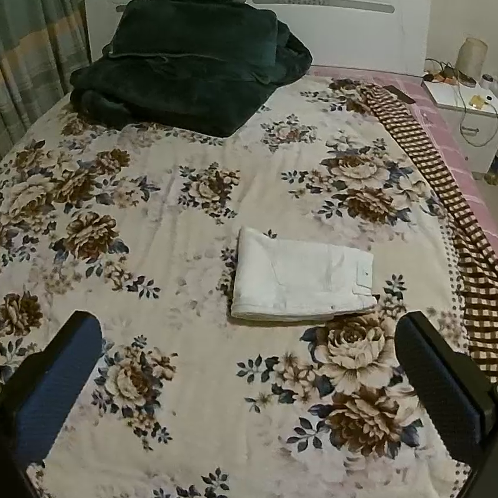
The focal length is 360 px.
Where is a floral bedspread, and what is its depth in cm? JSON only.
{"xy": [148, 221], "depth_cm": 94.9}
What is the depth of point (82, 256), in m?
0.869
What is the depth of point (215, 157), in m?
1.137
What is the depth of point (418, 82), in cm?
158.7
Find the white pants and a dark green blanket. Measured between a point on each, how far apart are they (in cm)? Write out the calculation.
White pants: at (302, 282), depth ≈ 76.9 cm
Dark green blanket: at (184, 68), depth ≈ 126.6 cm
Gap across the image ≈ 77.4 cm
Depth gap = 126.6 − 76.9 = 49.7 cm
Distance = √(gap across the image² + depth gap²) = √(77.4² + 49.7²) = 92.0 cm
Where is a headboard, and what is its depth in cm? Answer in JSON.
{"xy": [337, 9], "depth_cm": 149.7}
